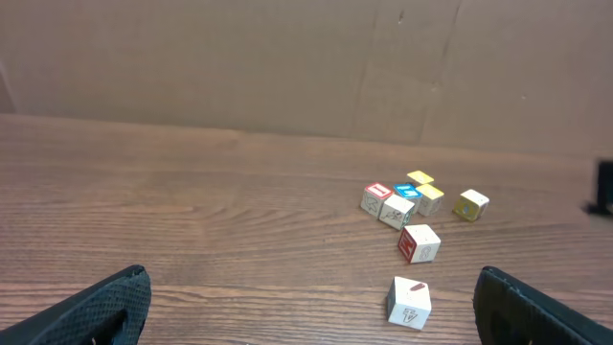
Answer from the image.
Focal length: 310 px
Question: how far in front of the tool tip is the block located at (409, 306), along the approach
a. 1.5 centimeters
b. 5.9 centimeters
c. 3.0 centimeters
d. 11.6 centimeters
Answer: d. 11.6 centimeters

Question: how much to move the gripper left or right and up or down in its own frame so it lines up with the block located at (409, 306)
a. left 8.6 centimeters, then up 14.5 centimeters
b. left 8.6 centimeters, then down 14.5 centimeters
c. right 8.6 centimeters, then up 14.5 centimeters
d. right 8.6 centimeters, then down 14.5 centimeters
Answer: d. right 8.6 centimeters, then down 14.5 centimeters

